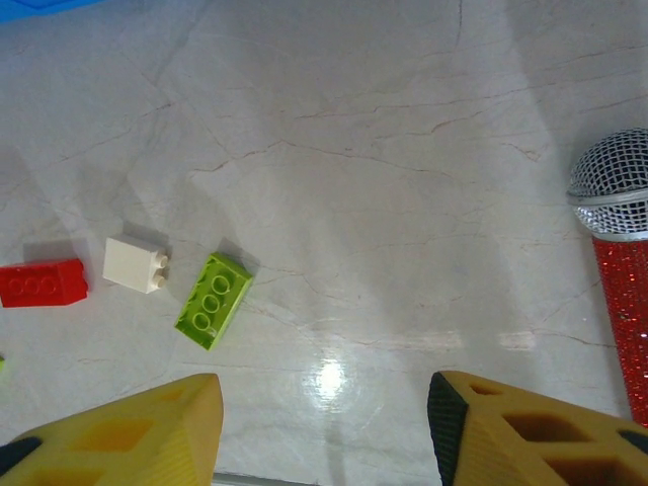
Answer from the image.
Suppose a light puff of air blows the red glittery microphone slightly toward the camera's left. Do the red glittery microphone and the green lego at column 224, row 282 end up closer together or further apart? -> Closer together
After an up-down flip of the picture, where would the red glittery microphone sit relative to the white lego at column 134, row 263: right or left? -> Right
Which edge of the photo, left or right, is the white lego at column 134, row 263 nearer to? -> Left
Which direction, right or left in the image, do you nudge the green lego at column 224, row 282 to move it farther from the red lego at column 38, row 284? -> Right
If someone wrongly assumed the red lego at column 38, row 284 and the red glittery microphone were equally far from the camera, would they overestimate or underestimate how big the red lego at column 38, row 284 is compared with the red glittery microphone? -> Underestimate
If a wipe transition reveals the image starting from the left edge, is the gripper revealed after or before the red lego at column 38, row 284? -> After
